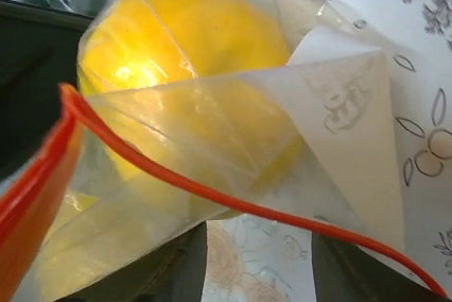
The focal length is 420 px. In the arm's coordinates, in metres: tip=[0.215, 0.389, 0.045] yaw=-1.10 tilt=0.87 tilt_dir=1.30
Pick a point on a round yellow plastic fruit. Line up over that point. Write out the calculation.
Round yellow plastic fruit: pixel (169, 33)
Spot straight below the gripper: (288, 212)
Gap right in the image ≈ -0.009 m
Gap up in the image ≈ 0.065 m
Image right, in the arm's axes = (cos(yaw), sin(yaw)) = (cos(-1.10), sin(-1.10)) = (0.454, -0.891)
Image up, in the arm's axes = (-sin(yaw), cos(yaw)) = (0.891, 0.454)
Move = gap right × image right + gap up × image up = -0.009 × (0.454, -0.891) + 0.065 × (0.891, 0.454) = (0.054, 0.038) m
Goal = tip + move = (0.215, 0.389) + (0.054, 0.038) = (0.269, 0.427) m
Distance to move = √(0.054² + 0.038²) = 0.066 m
Lined up to begin with (within 0.02 m)? 0.066 ≥ 0.02, so no
